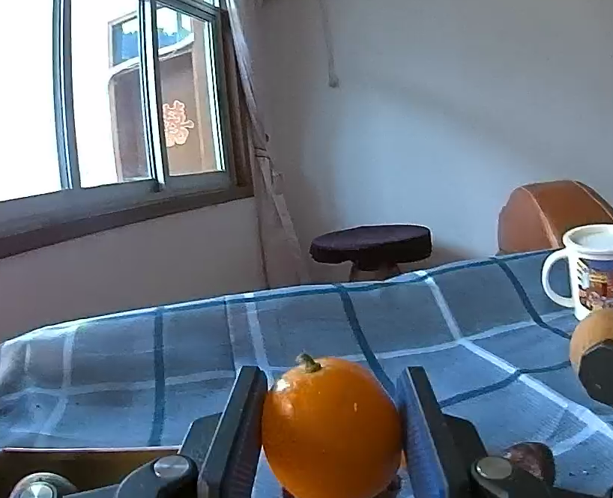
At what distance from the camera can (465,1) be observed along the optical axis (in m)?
2.25

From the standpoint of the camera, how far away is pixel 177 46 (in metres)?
2.13

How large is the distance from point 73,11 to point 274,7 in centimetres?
152.6

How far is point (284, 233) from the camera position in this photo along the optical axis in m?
2.61

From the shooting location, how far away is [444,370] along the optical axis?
15.71 inches

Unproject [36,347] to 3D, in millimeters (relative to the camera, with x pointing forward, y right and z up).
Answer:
(438, -299, -107)

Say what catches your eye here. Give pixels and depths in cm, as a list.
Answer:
- blue checked tablecloth (173, 350): 44.5 cm

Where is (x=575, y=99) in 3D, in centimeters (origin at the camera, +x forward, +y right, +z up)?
(216.1, 149.2, 84.6)

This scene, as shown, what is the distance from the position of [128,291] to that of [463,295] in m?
1.38

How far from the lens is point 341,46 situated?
100.67 inches

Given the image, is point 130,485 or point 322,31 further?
point 322,31

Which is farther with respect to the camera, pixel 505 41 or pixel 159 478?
pixel 505 41

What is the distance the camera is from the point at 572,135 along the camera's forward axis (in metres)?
2.21

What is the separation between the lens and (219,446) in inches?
3.30

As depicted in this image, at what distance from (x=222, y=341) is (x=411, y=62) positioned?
239.5 centimetres

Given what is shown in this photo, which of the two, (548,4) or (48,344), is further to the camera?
(548,4)

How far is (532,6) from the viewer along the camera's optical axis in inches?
83.59

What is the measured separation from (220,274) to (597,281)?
195.0 cm
